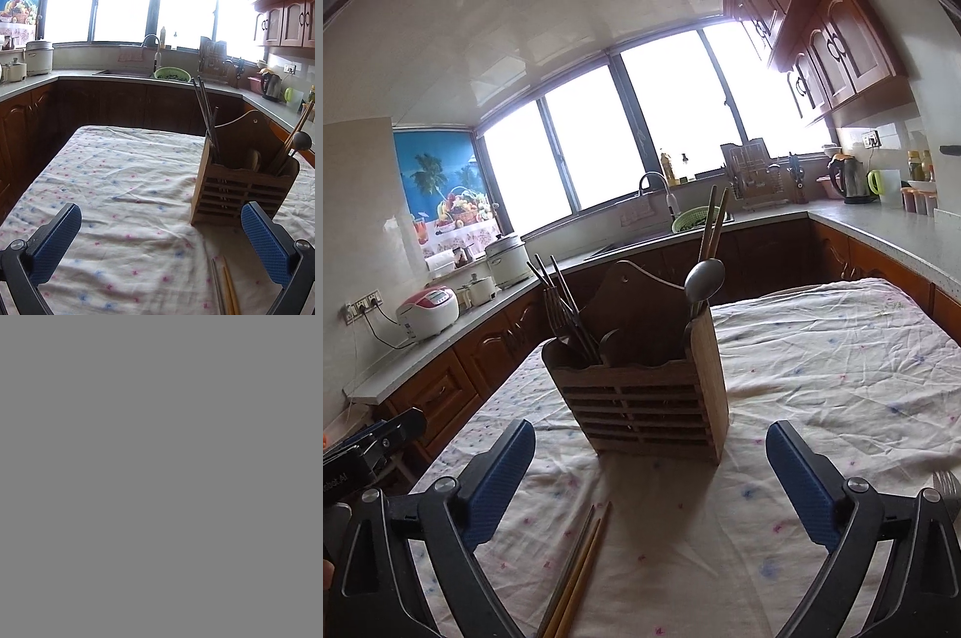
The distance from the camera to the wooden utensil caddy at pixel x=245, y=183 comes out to 26 centimetres.
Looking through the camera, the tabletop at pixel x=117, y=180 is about 39 centimetres away.
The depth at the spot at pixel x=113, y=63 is 175 centimetres.
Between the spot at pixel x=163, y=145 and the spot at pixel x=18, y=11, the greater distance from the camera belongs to the spot at pixel x=18, y=11.
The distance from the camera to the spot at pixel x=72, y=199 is 32 centimetres.
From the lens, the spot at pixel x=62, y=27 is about 170 centimetres away.
